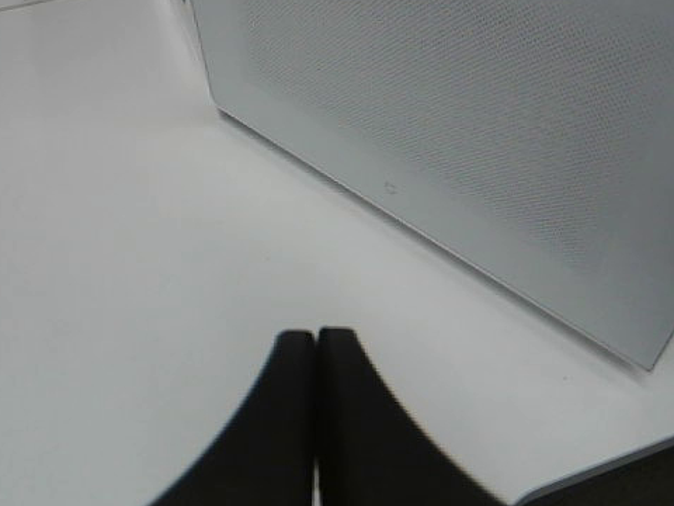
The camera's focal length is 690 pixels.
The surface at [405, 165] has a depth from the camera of 404 millimeters.
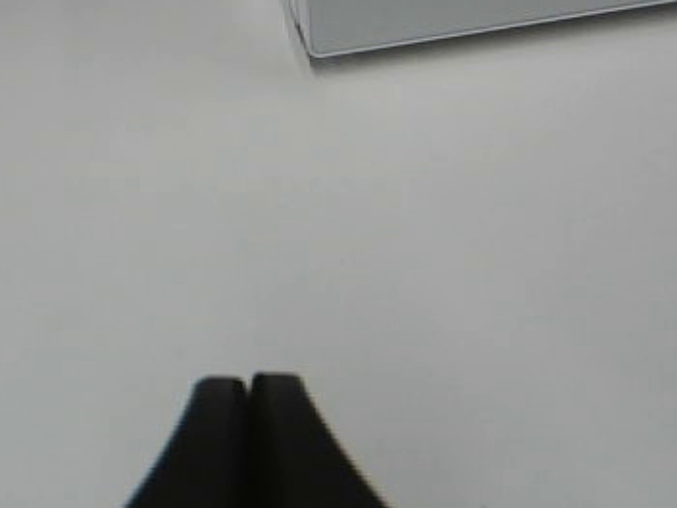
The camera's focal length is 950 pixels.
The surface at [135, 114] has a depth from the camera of 525 millimeters.
